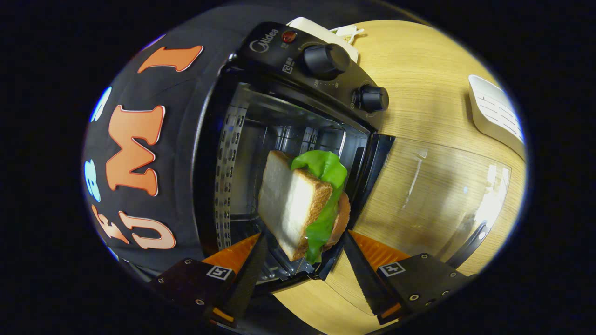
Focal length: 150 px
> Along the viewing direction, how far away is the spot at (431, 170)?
Roughly 0.128 metres.
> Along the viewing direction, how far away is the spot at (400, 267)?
Roughly 0.059 metres.
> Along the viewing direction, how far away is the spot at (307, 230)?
Roughly 0.121 metres.
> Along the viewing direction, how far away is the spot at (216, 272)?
Roughly 0.060 metres.
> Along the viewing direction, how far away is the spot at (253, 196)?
Roughly 0.301 metres.
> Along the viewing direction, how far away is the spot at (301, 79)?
Roughly 0.075 metres.
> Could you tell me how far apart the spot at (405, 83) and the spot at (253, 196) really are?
Roughly 0.362 metres.
